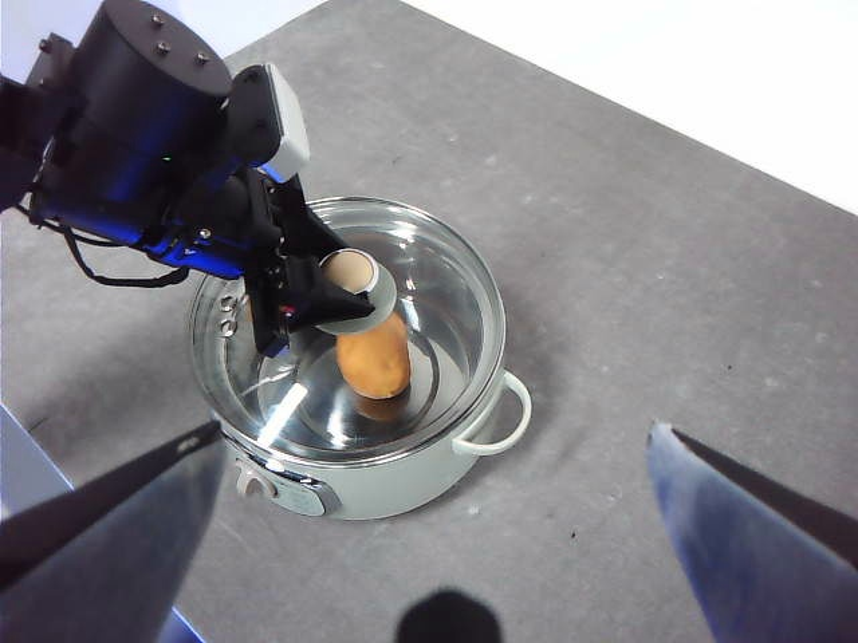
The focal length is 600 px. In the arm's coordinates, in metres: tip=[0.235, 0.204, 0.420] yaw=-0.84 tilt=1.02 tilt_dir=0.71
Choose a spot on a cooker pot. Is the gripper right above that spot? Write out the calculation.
Cooker pot: at (404, 462)
Where the gripper would land: below the image
Error right in the image ≈ -0.011 m
Error up in the image ≈ 0.115 m
Image right, in the arm's axes = (cos(yaw), sin(yaw)) = (cos(-0.84), sin(-0.84)) = (0.667, -0.745)
Image up, in the arm's axes = (-sin(yaw), cos(yaw)) = (0.745, 0.667)
Move = error right × image right + error up × image up = -0.011 × (0.667, -0.745) + 0.115 × (0.745, 0.667) = (0.078, 0.085) m
New position = tip + move = (0.235, 0.204) + (0.078, 0.085) = (0.313, 0.289) m
Distance to move = √(0.078² + 0.085²) = 0.115 m
Lined up (within 0.02 m)? 0.115 ≥ 0.02, so no
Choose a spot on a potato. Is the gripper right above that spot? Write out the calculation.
Potato: at (373, 359)
Where the gripper would land: below the image
Error right in the image ≈ -0.041 m
Error up in the image ≈ 0.211 m
Image right, in the arm's axes = (cos(yaw), sin(yaw)) = (cos(-0.84), sin(-0.84)) = (0.667, -0.745)
Image up, in the arm's axes = (-sin(yaw), cos(yaw)) = (0.745, 0.667)
Move = error right × image right + error up × image up = -0.041 × (0.667, -0.745) + 0.211 × (0.745, 0.667) = (0.130, 0.171) m
New position = tip + move = (0.235, 0.204) + (0.130, 0.171) = (0.365, 0.375) m
Distance to move = √(0.130² + 0.171²) = 0.215 m
Lined up (within 0.02 m)? 0.215 ≥ 0.02, so no
